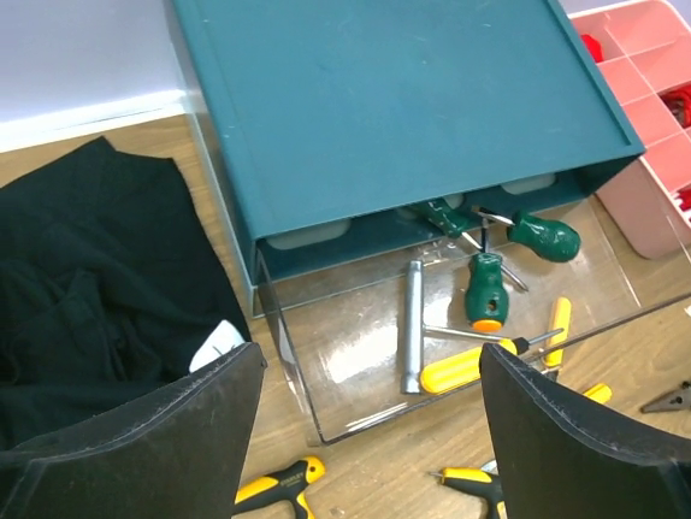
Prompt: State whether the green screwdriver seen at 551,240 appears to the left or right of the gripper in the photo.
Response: Right

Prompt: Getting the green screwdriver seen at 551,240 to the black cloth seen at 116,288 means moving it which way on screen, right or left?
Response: Left

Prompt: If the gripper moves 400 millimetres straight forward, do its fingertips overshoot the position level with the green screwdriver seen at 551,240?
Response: Yes

